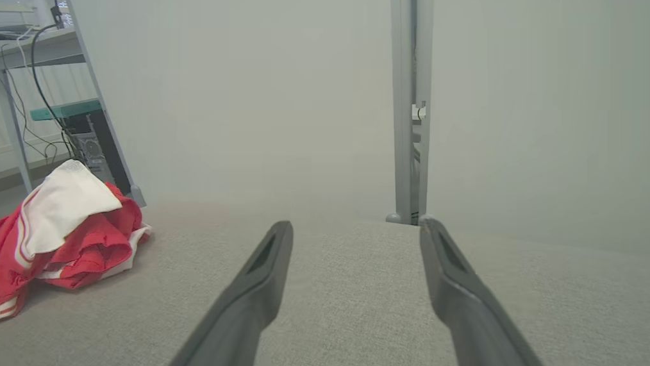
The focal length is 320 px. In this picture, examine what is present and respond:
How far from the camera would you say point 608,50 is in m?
0.469

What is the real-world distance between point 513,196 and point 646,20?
0.345 metres

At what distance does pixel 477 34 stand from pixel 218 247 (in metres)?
0.553

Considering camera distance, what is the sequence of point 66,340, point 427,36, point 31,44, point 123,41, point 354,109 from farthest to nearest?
point 31,44 > point 123,41 > point 354,109 > point 427,36 > point 66,340

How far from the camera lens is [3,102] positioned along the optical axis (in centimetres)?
165.4

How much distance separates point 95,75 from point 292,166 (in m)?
0.735

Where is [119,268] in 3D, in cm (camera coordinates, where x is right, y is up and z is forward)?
(-24.3, -10.2, 38.7)

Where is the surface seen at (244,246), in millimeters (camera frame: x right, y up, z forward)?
(-105, -83, 418)

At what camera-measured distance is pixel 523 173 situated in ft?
1.944

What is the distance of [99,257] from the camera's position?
379mm

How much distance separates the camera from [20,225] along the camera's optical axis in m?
0.391

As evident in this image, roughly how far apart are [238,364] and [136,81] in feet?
3.702

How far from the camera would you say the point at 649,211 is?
506 millimetres

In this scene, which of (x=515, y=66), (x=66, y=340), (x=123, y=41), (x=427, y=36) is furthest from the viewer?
(x=123, y=41)

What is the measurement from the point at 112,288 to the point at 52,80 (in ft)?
9.602

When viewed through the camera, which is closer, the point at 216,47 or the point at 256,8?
the point at 256,8

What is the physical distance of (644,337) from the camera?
8.56 inches

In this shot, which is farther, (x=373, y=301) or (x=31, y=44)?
(x=31, y=44)

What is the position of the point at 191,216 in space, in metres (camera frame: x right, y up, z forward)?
(-0.222, -0.057, 0.547)

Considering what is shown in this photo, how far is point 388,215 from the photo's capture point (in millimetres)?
766

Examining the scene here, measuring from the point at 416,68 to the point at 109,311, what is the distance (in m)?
0.613

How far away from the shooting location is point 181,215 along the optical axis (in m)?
0.559

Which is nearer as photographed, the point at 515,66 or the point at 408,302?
the point at 408,302
